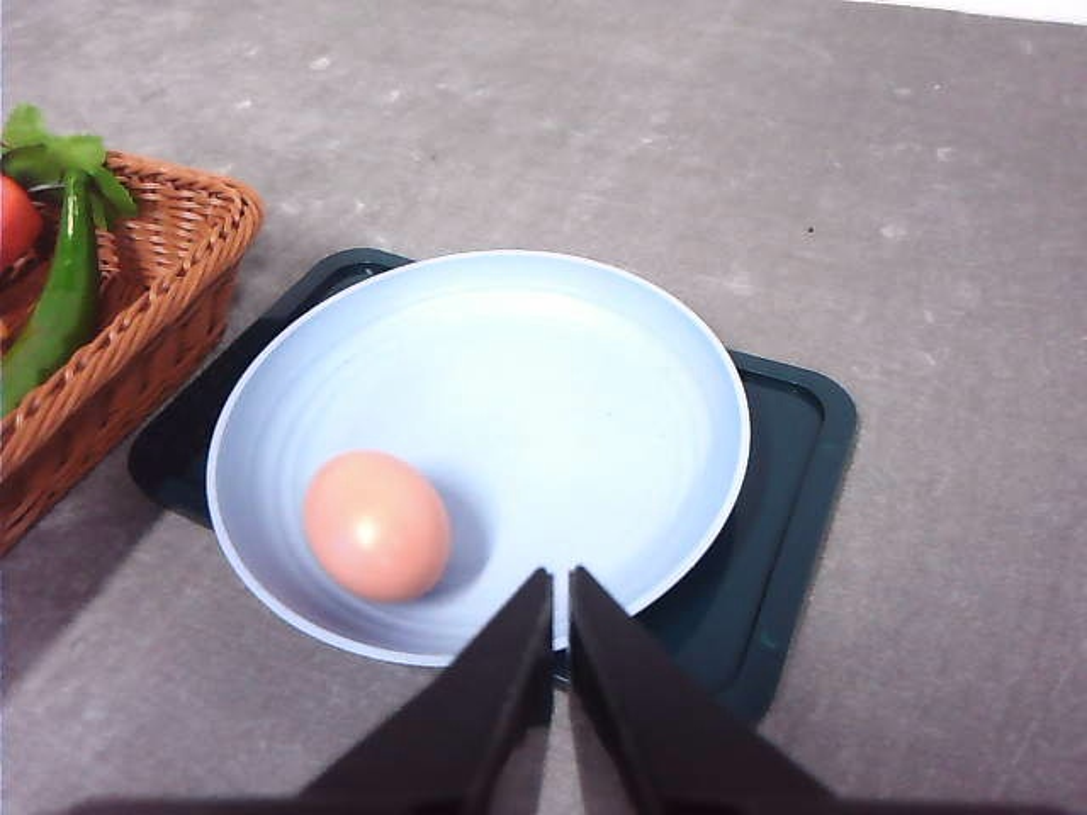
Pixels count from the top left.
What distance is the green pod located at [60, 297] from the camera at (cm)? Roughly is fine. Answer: 33 cm
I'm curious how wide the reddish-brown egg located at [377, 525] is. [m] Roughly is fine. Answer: 0.06 m
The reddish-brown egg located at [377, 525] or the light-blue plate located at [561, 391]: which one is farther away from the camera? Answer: the light-blue plate
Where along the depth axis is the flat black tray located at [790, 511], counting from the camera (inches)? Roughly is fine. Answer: 11 in
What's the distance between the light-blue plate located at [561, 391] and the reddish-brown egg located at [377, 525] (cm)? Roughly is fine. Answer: 11 cm
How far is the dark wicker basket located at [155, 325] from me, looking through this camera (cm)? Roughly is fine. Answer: 29 cm
